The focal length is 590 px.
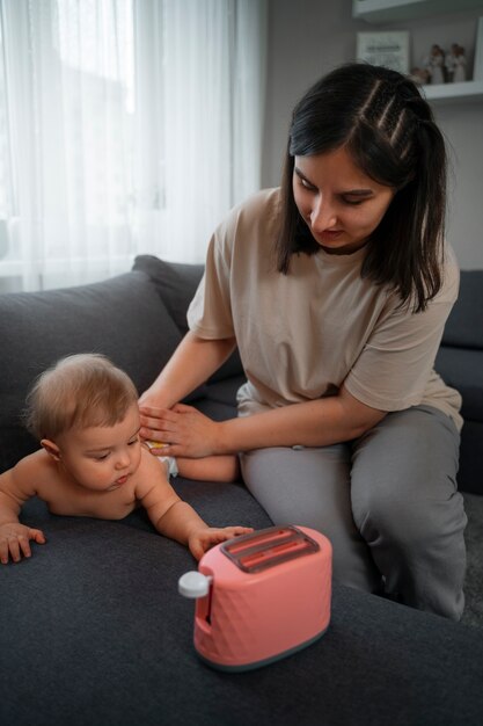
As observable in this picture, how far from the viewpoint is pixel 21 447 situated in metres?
1.24

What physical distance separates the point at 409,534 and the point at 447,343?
5.63 feet

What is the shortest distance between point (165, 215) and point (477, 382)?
1.39 metres

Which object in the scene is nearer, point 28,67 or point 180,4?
point 28,67

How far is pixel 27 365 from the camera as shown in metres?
1.25

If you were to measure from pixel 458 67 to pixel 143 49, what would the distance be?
4.72ft

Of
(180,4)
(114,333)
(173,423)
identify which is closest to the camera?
(173,423)

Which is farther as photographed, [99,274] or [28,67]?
[99,274]

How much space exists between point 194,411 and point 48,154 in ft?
3.51

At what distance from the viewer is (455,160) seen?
2684 mm

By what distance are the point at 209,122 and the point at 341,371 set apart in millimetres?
1782

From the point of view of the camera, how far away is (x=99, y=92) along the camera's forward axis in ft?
6.64

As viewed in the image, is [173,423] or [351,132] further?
[173,423]

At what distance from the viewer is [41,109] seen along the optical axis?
5.98ft

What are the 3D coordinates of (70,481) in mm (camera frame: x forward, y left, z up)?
(1090, 315, -218)

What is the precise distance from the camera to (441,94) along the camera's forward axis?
2664 millimetres

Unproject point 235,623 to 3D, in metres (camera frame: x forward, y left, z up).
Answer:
(0.72, 0.01, -0.32)

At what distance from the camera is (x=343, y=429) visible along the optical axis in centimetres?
126

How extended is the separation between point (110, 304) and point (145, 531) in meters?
0.68

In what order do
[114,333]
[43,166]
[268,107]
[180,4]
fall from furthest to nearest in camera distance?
[268,107], [180,4], [43,166], [114,333]

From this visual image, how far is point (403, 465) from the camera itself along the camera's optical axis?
1.11 meters

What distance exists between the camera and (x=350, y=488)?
1.19m

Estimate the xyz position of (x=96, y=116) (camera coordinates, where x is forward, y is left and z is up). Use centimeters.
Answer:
(204, 50, 84)
